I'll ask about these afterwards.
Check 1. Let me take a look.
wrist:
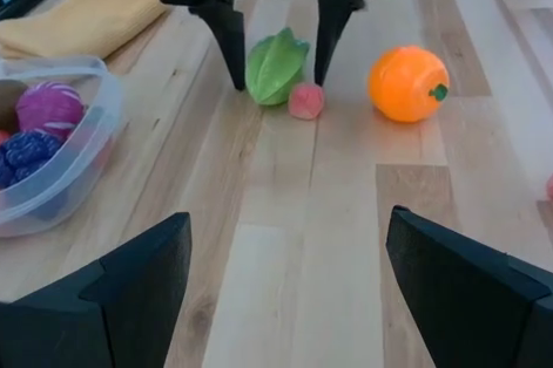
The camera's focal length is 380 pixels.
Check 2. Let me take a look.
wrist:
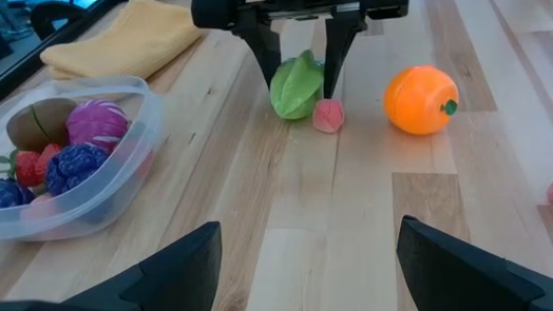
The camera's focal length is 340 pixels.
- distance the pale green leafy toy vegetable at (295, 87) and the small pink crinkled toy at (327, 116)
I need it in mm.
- 41 millimeters
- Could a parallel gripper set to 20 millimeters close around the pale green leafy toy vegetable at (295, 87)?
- No
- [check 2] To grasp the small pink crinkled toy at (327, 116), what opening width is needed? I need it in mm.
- 27 millimeters
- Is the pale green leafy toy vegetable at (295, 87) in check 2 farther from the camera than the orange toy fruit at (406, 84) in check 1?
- Yes
